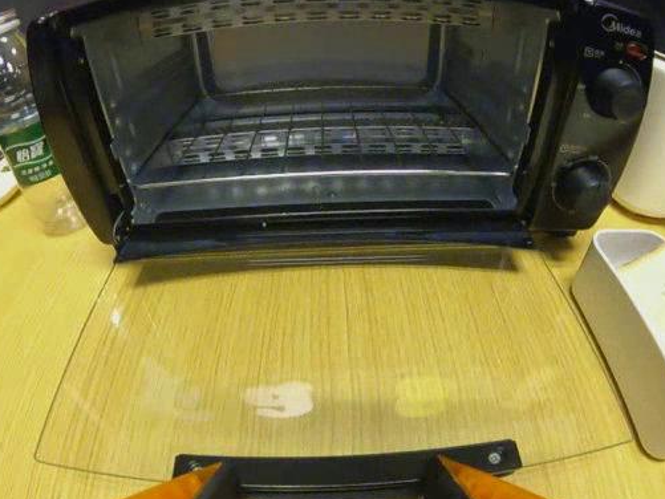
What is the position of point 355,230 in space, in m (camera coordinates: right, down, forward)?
(0.013, -0.013, 0.249)

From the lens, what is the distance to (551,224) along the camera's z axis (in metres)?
0.245

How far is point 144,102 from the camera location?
25.2cm

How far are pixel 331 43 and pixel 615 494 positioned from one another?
0.441 m

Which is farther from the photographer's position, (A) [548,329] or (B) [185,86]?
(B) [185,86]

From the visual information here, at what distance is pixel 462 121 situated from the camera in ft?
1.033

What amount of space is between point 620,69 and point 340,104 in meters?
0.252

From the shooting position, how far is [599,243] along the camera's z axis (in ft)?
0.694

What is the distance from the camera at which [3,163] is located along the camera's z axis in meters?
0.376

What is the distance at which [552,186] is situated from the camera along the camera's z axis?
8.89 inches

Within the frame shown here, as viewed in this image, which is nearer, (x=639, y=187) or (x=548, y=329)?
(x=548, y=329)

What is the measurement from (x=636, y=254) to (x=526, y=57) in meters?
0.152

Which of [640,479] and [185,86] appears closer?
[640,479]

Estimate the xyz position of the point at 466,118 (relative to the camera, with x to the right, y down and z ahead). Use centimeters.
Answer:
(10.6, -12.1, 31.4)

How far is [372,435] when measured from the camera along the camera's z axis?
171mm

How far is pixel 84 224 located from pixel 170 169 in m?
0.103

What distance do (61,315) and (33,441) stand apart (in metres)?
0.098

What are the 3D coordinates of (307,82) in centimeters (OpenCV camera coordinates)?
(-2.5, -18.7, 38.8)

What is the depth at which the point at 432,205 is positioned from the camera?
0.809ft

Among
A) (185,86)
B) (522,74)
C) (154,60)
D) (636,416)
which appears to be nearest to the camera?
(636,416)

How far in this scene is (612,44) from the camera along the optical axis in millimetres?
160

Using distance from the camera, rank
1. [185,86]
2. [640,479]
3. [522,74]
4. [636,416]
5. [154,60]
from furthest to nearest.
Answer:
[185,86]
[154,60]
[522,74]
[636,416]
[640,479]

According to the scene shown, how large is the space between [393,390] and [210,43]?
380 millimetres
